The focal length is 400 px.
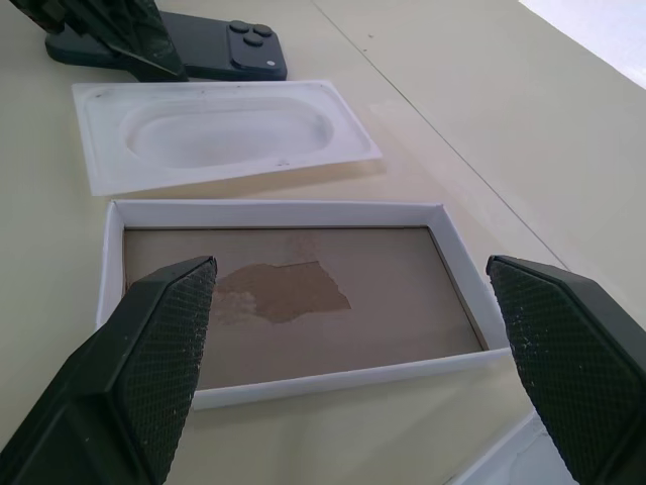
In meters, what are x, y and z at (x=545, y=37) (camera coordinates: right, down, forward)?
(0.319, -0.286, 0.553)

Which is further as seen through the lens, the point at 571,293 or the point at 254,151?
the point at 254,151

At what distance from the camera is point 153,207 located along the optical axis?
19.1 cm

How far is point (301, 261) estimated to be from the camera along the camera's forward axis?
0.687ft

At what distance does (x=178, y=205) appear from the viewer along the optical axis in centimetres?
19.4

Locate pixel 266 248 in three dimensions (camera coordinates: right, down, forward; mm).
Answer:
(-27, 3, 210)

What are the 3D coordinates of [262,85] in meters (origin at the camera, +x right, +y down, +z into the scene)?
(-0.042, -0.119, 0.302)

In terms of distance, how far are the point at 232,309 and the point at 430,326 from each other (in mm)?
99

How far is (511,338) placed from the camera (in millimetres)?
90

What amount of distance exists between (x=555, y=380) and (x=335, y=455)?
10.7 centimetres

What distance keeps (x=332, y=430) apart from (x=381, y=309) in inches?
2.54

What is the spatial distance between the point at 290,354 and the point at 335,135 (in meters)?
0.17

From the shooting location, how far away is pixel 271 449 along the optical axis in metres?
0.15

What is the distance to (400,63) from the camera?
1.292ft

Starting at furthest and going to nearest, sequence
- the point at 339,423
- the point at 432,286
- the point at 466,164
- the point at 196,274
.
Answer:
the point at 466,164
the point at 432,286
the point at 339,423
the point at 196,274

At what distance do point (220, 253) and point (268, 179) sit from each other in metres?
0.07

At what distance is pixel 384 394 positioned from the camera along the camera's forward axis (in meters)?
0.17

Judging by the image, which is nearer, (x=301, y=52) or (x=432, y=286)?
(x=432, y=286)

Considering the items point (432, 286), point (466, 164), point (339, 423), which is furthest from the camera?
point (466, 164)

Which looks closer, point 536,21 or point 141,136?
point 141,136

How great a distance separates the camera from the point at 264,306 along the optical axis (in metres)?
0.19

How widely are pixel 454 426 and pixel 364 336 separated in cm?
5.5

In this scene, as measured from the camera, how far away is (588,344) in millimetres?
65
